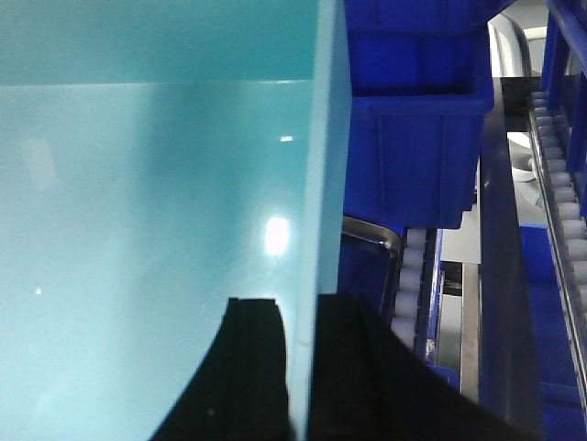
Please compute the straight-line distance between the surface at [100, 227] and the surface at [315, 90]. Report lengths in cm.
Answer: 14.2
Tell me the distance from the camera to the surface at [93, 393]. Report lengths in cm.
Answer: 21.7
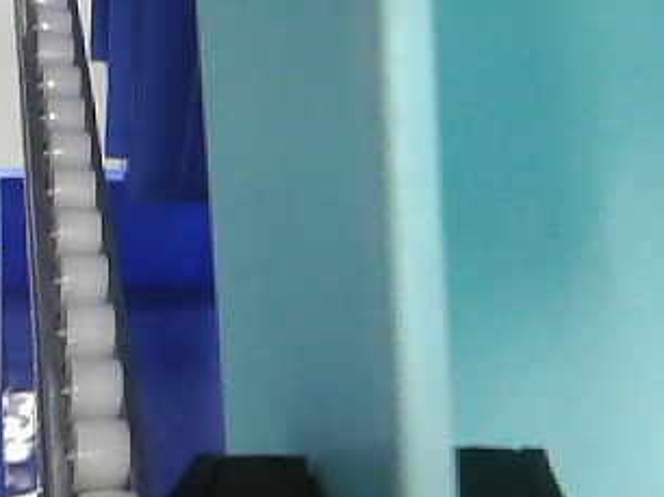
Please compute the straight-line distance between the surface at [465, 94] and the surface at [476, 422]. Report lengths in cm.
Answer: 6.6
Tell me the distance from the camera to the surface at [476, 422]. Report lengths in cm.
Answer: 20.1
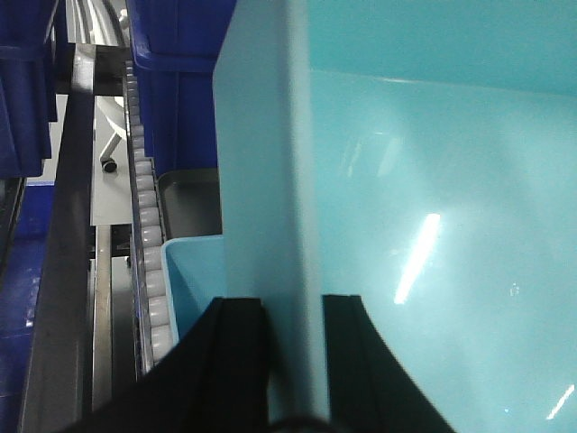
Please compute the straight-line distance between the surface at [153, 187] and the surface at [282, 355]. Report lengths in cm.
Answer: 53.8
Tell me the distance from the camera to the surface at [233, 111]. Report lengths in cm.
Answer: 15.4
